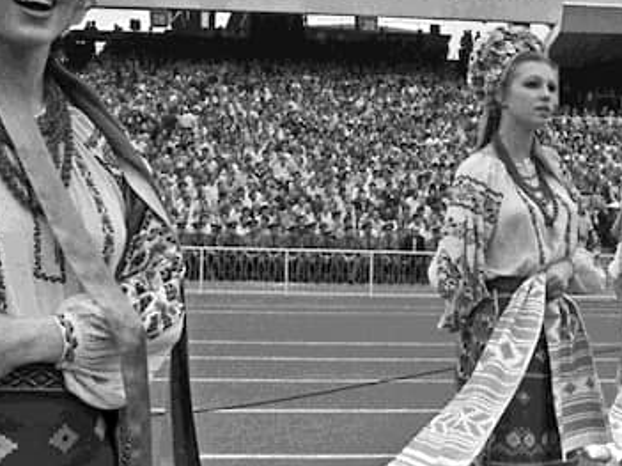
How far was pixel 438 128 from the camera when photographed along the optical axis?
96.5 ft

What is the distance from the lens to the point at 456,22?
35230mm

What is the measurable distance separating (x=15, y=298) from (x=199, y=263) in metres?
20.0

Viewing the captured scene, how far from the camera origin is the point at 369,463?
815 cm

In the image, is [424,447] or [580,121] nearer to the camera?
[424,447]

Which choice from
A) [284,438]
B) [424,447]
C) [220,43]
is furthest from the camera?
[220,43]

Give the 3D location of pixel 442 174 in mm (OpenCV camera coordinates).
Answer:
(2732, -1214, 25899)

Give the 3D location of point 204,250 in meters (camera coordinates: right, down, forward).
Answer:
(-1.86, 0.30, 22.47)

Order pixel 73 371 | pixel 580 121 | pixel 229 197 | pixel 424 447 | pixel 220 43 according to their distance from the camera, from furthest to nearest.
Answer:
pixel 220 43 > pixel 580 121 > pixel 229 197 > pixel 424 447 > pixel 73 371

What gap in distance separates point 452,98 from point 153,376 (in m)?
29.6

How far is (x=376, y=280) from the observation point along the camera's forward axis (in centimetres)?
2278

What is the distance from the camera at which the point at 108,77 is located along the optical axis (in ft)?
106

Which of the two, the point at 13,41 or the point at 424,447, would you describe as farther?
the point at 424,447

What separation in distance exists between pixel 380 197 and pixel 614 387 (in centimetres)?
1467

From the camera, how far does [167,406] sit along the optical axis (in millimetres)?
2899

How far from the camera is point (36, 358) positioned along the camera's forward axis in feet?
7.97

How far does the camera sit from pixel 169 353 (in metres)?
2.73

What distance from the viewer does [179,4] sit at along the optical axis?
1367 inches

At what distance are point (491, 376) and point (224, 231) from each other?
18506mm

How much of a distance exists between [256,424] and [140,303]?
7024 mm

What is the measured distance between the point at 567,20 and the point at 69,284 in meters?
32.7

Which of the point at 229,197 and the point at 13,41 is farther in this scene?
the point at 229,197

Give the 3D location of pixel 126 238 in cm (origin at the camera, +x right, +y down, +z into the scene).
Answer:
(-39, 1, 274)
